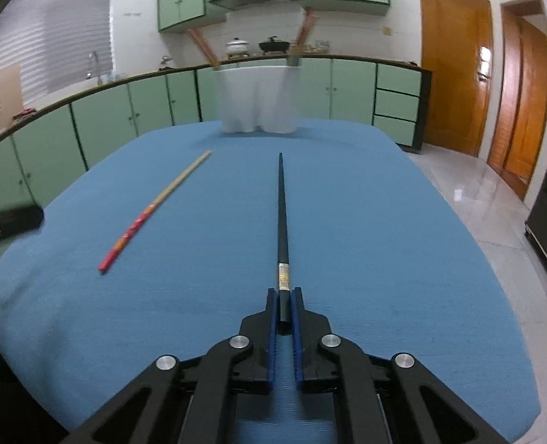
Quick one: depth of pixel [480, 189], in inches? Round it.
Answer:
51 in
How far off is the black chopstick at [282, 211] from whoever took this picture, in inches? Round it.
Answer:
8 in
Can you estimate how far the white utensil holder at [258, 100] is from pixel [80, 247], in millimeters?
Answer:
349 mm
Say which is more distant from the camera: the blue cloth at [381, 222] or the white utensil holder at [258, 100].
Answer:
the white utensil holder
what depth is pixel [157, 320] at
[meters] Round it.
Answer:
0.12 m
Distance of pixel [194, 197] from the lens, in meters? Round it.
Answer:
0.23 m
